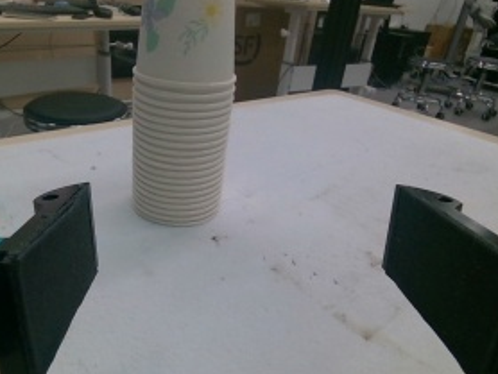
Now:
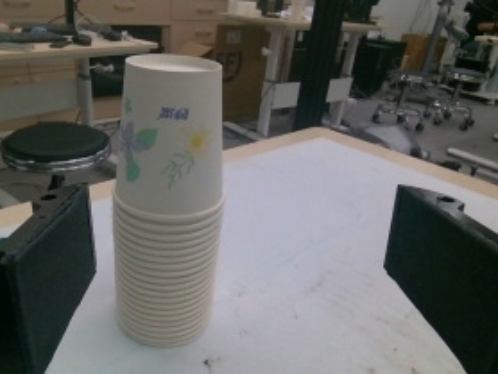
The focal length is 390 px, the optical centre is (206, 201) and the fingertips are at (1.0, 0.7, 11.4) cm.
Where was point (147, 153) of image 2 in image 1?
[166, 20]
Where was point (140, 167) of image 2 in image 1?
[159, 35]
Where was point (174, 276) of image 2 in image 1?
[188, 149]
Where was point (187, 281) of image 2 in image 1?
[200, 156]
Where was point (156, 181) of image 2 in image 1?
[173, 48]
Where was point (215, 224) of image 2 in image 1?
[226, 102]
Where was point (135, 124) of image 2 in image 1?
out of view
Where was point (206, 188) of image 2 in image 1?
[219, 61]
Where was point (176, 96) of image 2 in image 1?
out of view
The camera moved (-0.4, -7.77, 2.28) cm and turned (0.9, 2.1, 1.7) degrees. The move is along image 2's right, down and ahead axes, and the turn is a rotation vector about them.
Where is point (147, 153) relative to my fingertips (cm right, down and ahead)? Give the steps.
In image 1: (166, 20)
Lens distortion: small
Corrected for the turn = (166, 20) rotated by (-0.9, -2.1, -1.7) degrees = (147, 28)
Disparity in y = 28 - 153 = -125 px
Pixels from centre = 28 - 201 = -173 px
Depth = (focal length * move down - pixels from centre * move ahead) / disparity = (390 * (-7.77) - (-173) * 2.28) / (-125) = (-3030.3 - (-394.44)) / (-125) = -2635.86 / (-125) = 21.1 cm
Right of the camera = (x - centre x) * depth / focal length = (147 - 206) * 21.1 / 390 = -3.2 cm
Down from the camera = (y - centre y) * depth / focal length = (153 - 201) * 21.1 / 390 = -2.6 cm
Offset = (right, down, depth) - fingertips = (-3.2, -2.6, 21.1) - (1.0, 0.7, 11.4) = (-4.2, -3.3, 9.7) cm
Between the fingers? no
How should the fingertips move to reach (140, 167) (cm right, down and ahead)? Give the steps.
In image 1: (159, 35)
Lens distortion: small
Corrected for the turn = (159, 35) rotated by (-0.9, -2.1, -1.7) degrees = (140, 43)
Disparity in y = 43 - 167 = -124 px
Pixels from centre = 43 - 201 = -158 px
Depth = (focal length * move down - pixels from centre * move ahead) / disparity = (390 * (-7.77) - (-158) * 2.28) / (-124) = (-3030.3 - (-360.24)) / (-124) = -2670.06 / (-124) = 21.5 cm
Right of the camera = (x - centre x) * depth / focal length = (140 - 206) * 21.5 / 390 = -3.6 cm
Down from the camera = (y - centre y) * depth / focal length = (167 - 201) * 21.5 / 390 = -1.9 cm
Offset = (right, down, depth) - fingertips = (-3.6, -1.9, 21.5) - (1.0, 0.7, 11.4) = (-4.6, -2.6, 10.1) cm
Between the fingers? no
